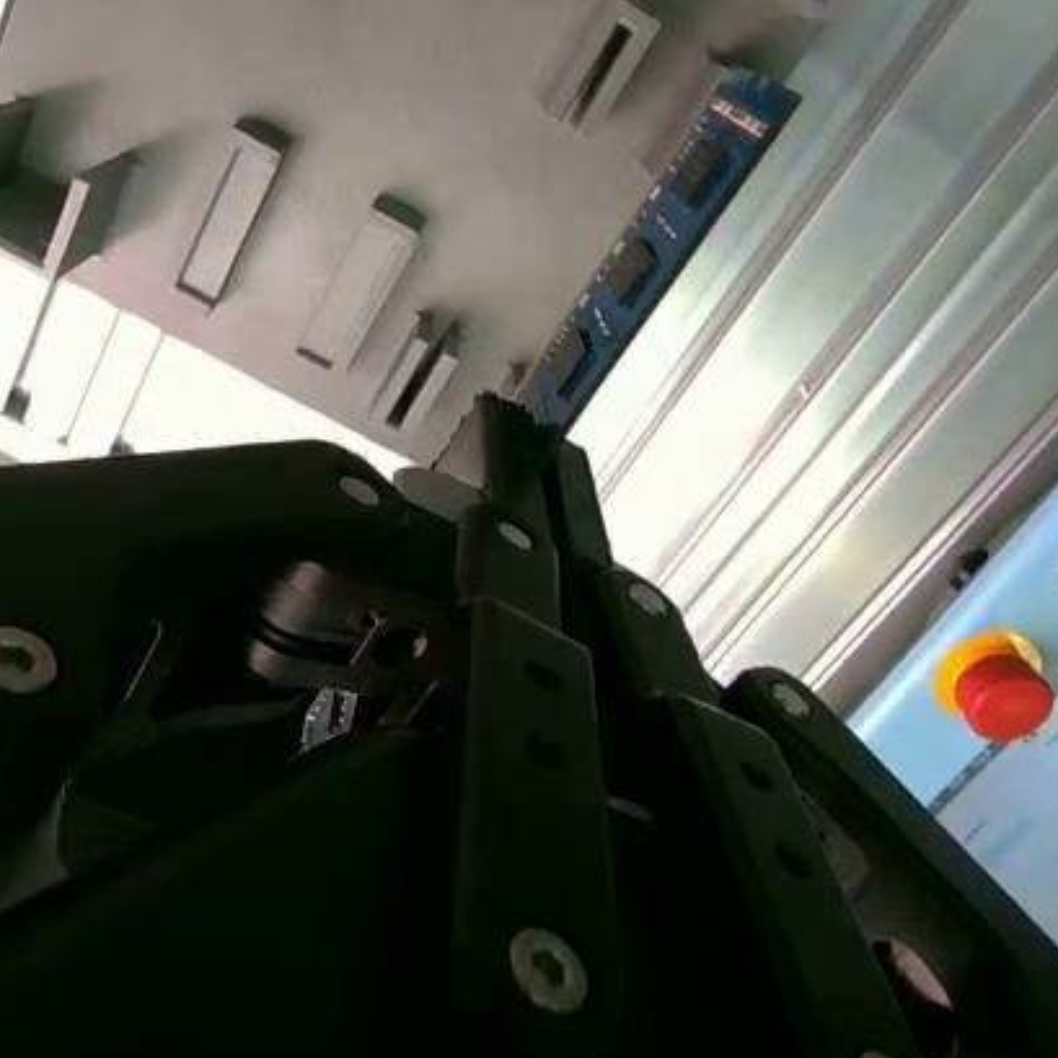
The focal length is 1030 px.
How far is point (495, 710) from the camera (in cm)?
8.9
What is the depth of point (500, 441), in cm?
15.1
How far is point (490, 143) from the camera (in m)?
0.312
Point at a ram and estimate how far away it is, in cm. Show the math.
Position in the image: (658, 223)
Endpoints: (540, 417), (765, 79)
Size in pixels = √((765 - 540)² + (417 - 79)²) = 406 px
Physical size ≈ 5.9 cm
Distance = focal length · physical size / size in pixels = 1030 · 5.9 / 406 = 15.0 cm
